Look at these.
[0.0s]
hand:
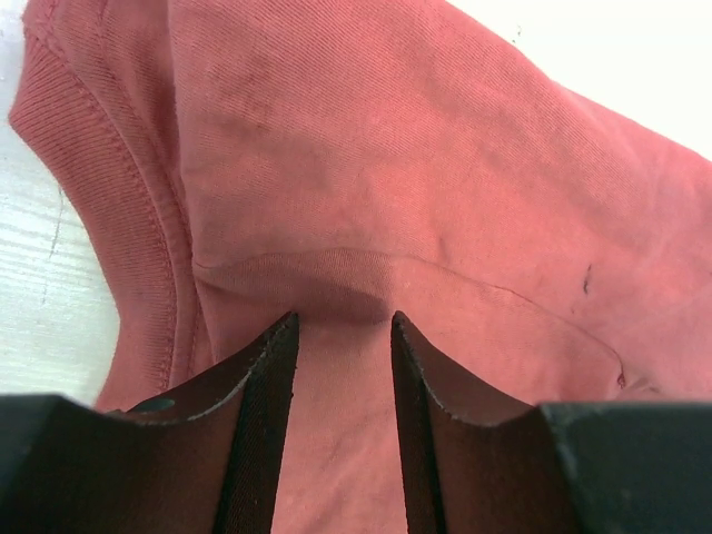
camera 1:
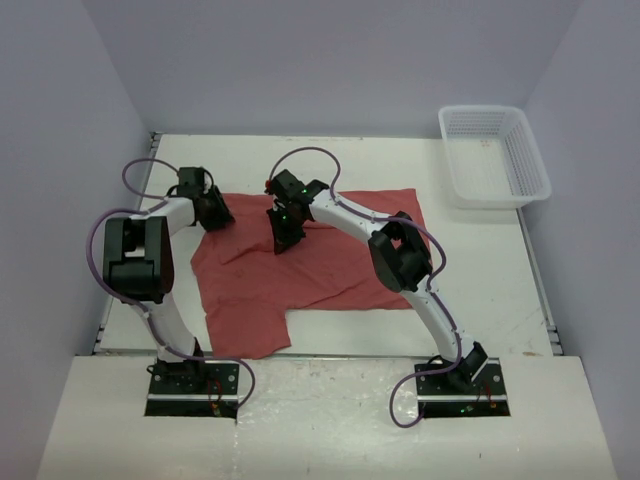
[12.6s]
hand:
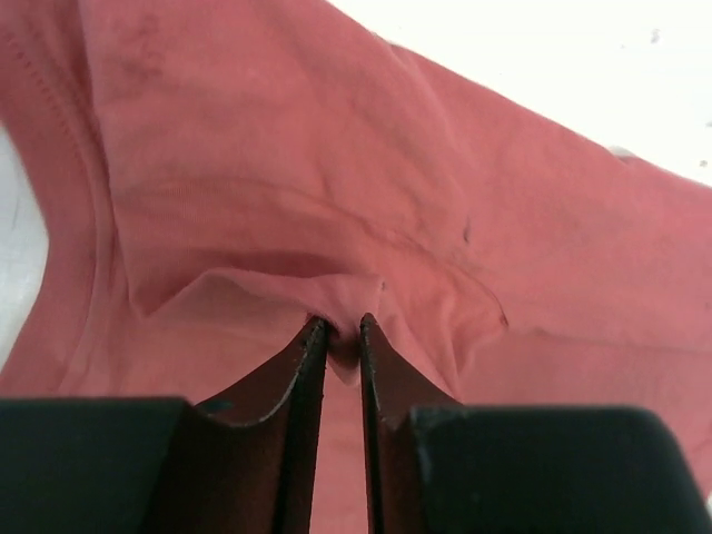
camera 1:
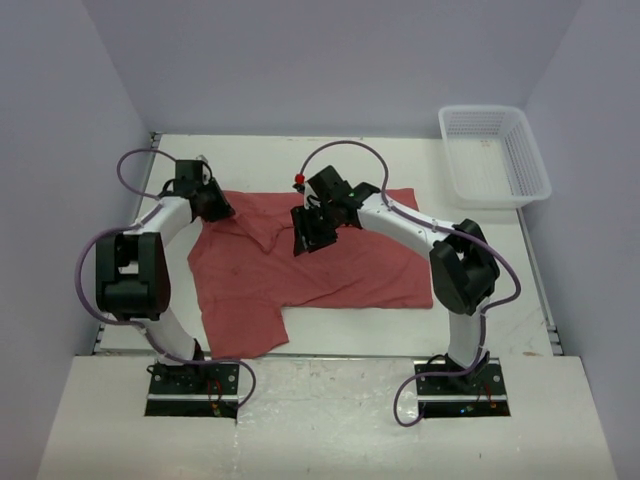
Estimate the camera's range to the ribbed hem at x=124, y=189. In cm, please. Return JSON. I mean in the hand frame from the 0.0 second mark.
{"answer_cm": 11.3}

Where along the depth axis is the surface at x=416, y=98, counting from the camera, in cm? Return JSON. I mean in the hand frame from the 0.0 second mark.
{"answer_cm": 12.8}

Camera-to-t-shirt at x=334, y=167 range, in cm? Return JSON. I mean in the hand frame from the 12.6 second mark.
{"answer_cm": 19.0}

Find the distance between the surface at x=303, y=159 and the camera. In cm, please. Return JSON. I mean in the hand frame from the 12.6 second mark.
{"answer_cm": 18.3}

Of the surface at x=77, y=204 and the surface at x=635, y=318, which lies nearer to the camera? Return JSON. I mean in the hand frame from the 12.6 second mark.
{"answer": "surface at x=77, y=204"}

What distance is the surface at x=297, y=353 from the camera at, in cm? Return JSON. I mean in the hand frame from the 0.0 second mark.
{"answer_cm": 14.3}

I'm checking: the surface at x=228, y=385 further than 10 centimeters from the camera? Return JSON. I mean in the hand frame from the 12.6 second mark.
{"answer": true}

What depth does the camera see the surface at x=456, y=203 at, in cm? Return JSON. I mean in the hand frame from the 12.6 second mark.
{"answer_cm": 21.5}

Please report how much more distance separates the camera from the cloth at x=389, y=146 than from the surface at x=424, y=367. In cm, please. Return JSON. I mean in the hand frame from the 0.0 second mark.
{"answer_cm": 3.1}

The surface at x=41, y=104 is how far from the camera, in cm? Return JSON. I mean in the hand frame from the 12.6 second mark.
{"answer_cm": 14.4}

